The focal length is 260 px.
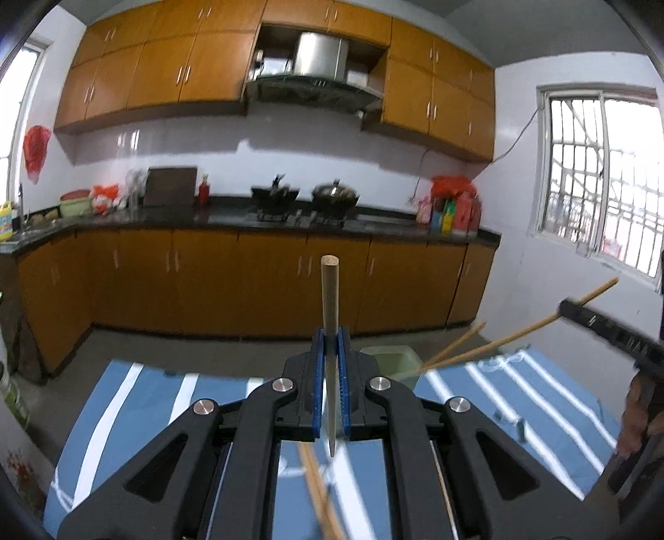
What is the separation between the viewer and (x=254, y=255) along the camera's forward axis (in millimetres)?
1366

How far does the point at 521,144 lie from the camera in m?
1.454

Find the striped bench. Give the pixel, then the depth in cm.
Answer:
[137, 399], 32.5 cm

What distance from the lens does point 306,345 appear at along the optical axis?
5.344ft

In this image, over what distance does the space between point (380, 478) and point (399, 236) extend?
1.423 metres

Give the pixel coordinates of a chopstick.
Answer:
(330, 308)

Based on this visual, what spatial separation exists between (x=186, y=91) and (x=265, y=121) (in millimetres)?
663

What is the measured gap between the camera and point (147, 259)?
3.921ft

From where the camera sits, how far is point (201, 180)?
64.66 inches

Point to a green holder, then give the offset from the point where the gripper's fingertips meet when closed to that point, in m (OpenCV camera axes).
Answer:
(394, 359), offset (0.103, 0.110, 0.254)

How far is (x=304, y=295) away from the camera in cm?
152.7

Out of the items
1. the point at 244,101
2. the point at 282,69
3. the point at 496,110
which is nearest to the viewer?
the point at 244,101

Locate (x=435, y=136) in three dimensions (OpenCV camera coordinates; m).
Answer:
(0.777, -0.982, 1.598)

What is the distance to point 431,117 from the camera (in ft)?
5.038

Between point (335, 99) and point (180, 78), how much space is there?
3.461 ft

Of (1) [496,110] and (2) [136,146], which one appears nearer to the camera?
(2) [136,146]

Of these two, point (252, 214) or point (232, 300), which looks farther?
point (252, 214)

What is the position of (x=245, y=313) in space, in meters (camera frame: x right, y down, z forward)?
(-0.518, 0.265, 1.471)

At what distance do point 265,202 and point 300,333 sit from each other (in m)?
0.857

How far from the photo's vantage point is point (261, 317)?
4.948ft
